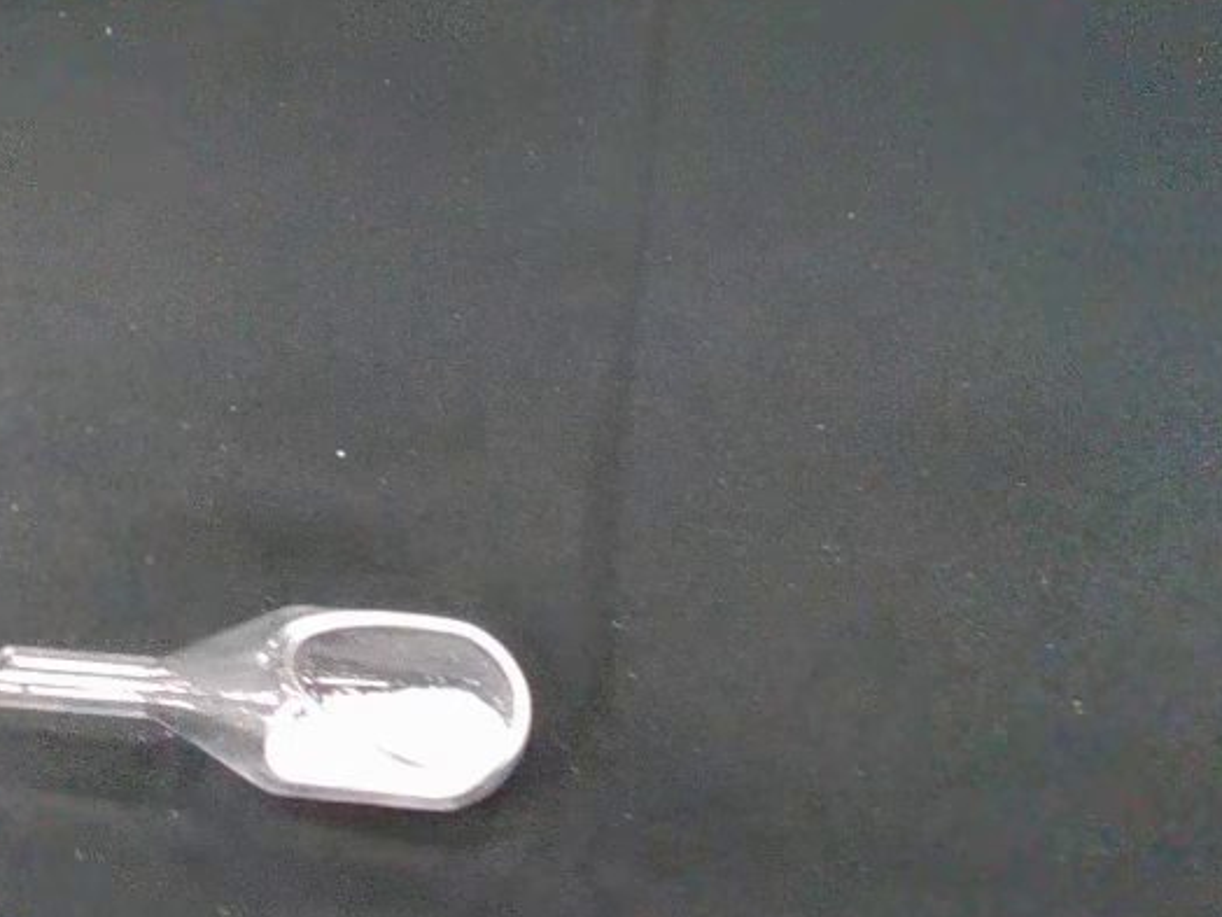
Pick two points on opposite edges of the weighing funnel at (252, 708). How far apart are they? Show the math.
Actual span ≈ 3.1 cm
Edges: (246, 780), (262, 617)
Apparent span = √((262 - 246)² + (780 - 617)²) = 164 px
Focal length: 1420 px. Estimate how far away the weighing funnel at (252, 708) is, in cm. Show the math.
Distance from the camera = focal length · actual span / apparent span = 1420 · 3.1 / 164 = 26.8 cm
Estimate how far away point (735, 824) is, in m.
0.267
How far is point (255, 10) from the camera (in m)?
0.443
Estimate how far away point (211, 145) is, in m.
0.401
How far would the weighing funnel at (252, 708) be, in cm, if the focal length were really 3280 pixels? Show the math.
Distance from the camera = focal length · actual span / apparent span = 3280 · 3.1 / 164 = 62.0 cm
